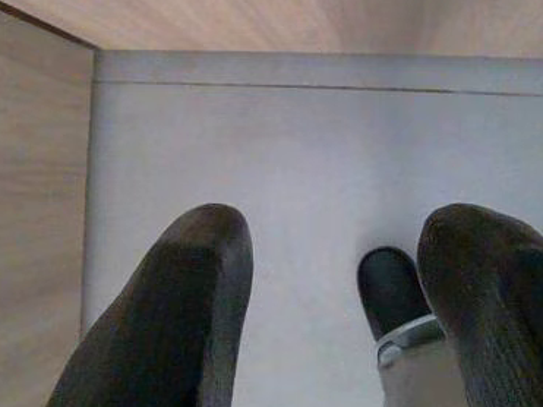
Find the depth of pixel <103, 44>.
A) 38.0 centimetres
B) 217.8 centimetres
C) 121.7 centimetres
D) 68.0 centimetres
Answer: D) 68.0 centimetres
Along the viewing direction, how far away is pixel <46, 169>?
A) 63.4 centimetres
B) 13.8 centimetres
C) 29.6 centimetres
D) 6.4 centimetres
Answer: A) 63.4 centimetres
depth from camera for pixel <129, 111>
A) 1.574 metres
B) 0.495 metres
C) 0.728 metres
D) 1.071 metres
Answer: C) 0.728 metres
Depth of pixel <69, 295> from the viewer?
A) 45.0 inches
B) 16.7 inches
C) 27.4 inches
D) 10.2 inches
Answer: C) 27.4 inches
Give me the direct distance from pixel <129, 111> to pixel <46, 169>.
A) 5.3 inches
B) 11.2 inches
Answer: A) 5.3 inches
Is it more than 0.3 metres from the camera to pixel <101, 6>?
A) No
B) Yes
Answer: B) Yes
